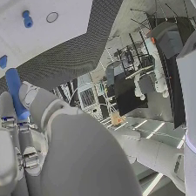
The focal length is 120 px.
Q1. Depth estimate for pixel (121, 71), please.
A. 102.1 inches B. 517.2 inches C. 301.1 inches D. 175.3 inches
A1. A

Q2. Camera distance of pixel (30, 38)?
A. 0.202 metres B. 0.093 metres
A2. A

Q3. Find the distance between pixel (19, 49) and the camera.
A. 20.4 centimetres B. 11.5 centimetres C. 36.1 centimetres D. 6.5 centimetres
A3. A

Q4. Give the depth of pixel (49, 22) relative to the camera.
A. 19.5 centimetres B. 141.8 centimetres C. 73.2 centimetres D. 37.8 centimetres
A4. A

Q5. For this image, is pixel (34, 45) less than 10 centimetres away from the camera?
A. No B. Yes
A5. A

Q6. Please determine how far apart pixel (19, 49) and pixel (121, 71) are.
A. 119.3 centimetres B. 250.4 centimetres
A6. B

